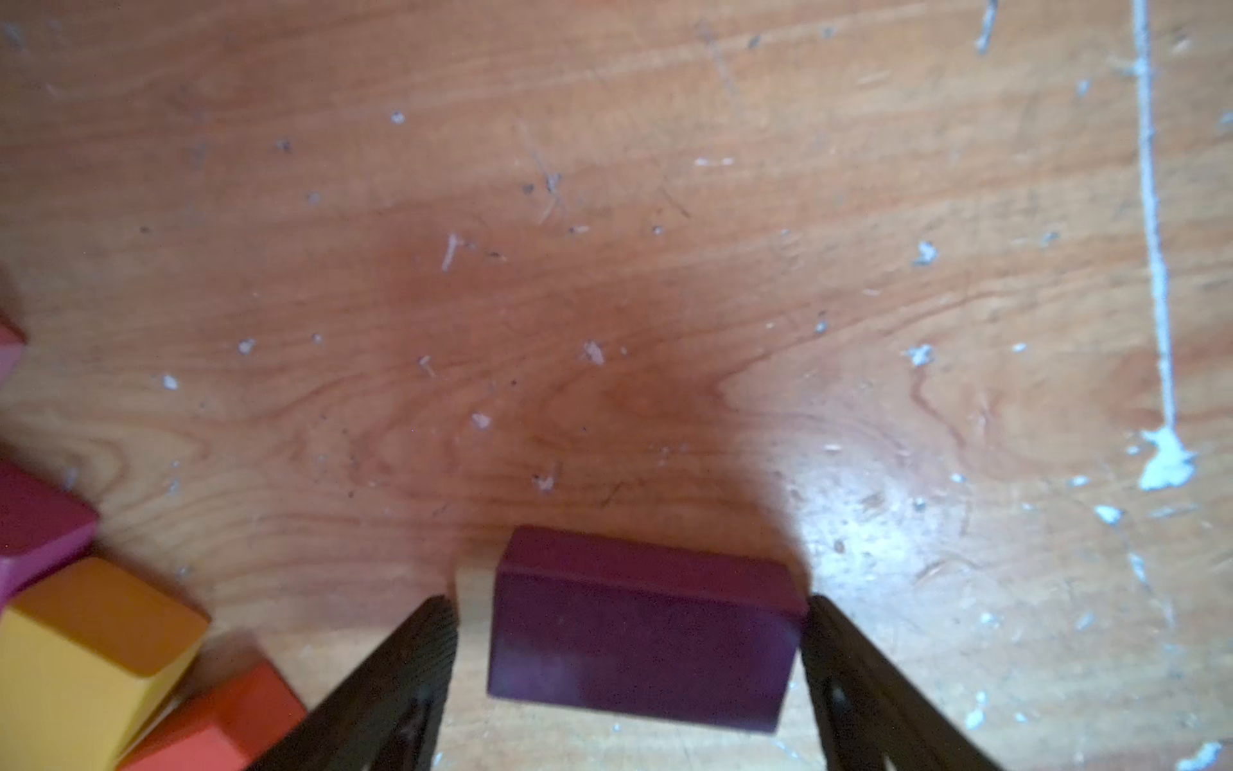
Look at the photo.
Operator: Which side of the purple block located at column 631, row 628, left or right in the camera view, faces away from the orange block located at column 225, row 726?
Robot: right
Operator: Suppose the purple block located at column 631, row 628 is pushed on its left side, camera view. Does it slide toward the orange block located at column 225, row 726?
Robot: no
